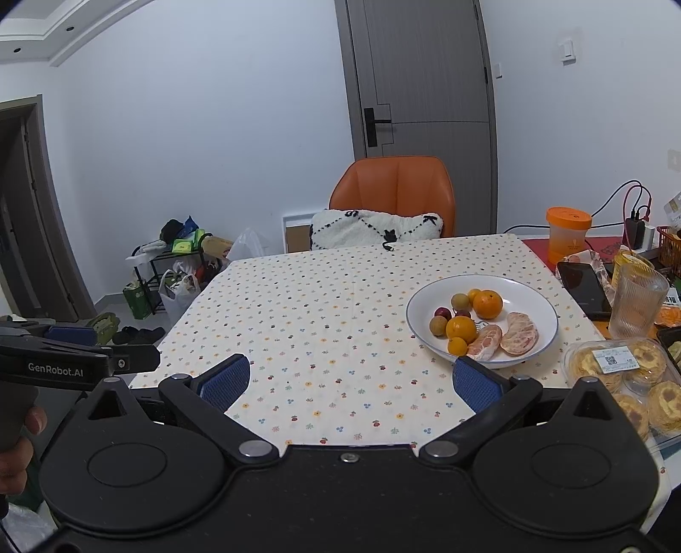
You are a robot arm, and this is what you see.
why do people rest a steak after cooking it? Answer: so it keeps its juices
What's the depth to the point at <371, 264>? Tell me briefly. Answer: Around 66.5 cm.
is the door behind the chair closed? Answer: yes, it's shut
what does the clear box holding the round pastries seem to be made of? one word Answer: plastic
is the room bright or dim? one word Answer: bright
